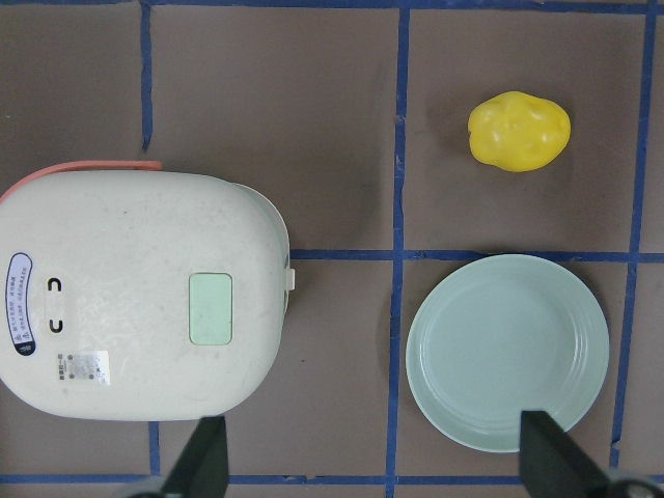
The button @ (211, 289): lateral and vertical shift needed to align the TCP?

3.4 in to the left, 0.9 in up

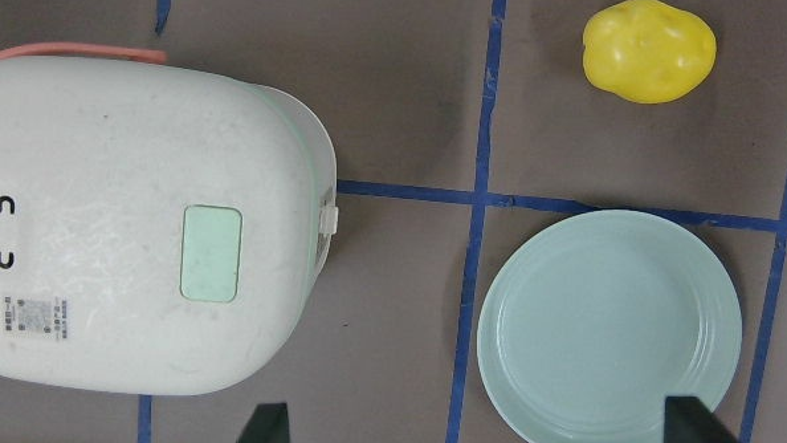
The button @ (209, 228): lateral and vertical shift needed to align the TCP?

4.4 in to the left, 1.2 in up

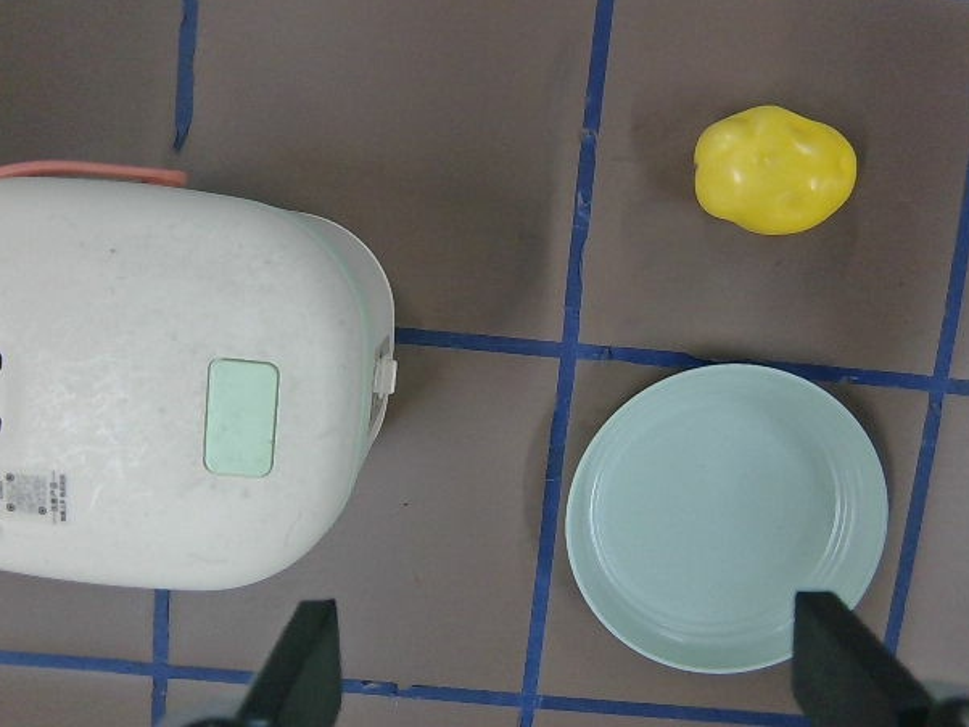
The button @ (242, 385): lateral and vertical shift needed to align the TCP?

4.4 in to the left, 1.2 in up

